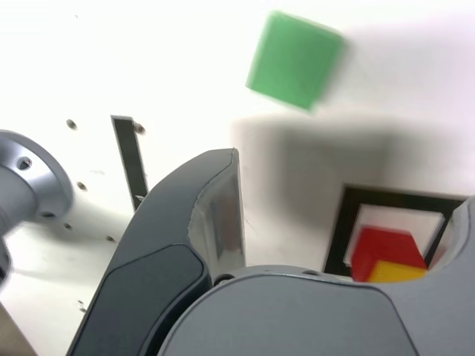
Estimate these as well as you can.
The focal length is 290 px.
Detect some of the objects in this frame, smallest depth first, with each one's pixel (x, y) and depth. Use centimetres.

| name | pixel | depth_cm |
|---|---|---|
| green block | [295, 59] | 15.4 |
| yellow block | [383, 271] | 21.4 |
| red block | [374, 245] | 22.7 |
| black square frame | [353, 196] | 23.3 |
| black strip | [349, 208] | 24.0 |
| black strip | [124, 127] | 24.1 |
| black strip | [430, 253] | 24.7 |

